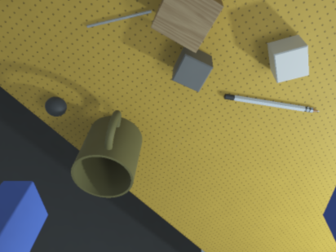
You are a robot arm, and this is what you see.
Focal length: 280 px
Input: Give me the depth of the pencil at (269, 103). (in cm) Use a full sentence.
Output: The depth of the pencil at (269, 103) is 38.3cm.
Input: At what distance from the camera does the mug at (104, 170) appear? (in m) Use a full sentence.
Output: Seen from the camera, the mug at (104, 170) lies at a depth of 0.440m.
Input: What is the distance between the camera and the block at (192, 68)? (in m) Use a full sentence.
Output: From the lens, the block at (192, 68) is about 0.331m away.
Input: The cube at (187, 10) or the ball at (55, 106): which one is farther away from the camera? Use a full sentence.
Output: In terms of distance to the camera, between the cube at (187, 10) and the ball at (55, 106) the larger belongs to the ball.
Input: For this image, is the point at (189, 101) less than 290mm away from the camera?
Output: no
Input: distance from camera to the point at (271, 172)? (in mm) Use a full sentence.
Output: The distance between the lens and the point at (271, 172) is 471mm.
